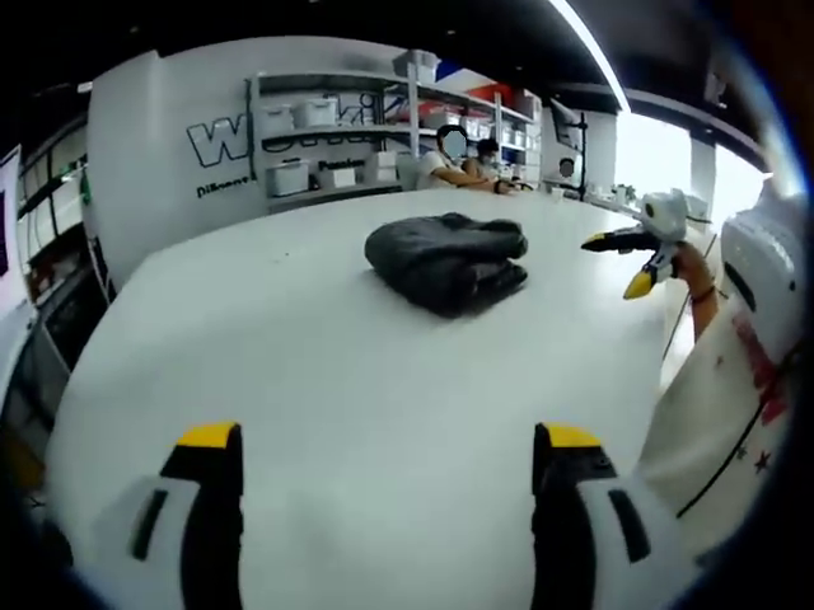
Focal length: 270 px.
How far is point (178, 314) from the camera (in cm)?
31.8
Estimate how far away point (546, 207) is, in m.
1.040
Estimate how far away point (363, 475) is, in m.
0.145
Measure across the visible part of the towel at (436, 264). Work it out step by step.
Real span ≈ 20.2 cm
Edge pixels: (372, 264), (517, 264)
Apparent span = 517 - 372 = 145 px
